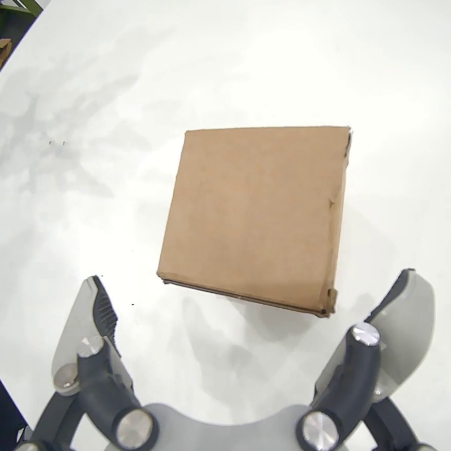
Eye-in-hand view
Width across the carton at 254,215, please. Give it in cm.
Around 8.4 centimeters.

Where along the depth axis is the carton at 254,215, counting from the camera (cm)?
Around 11.5 centimeters.

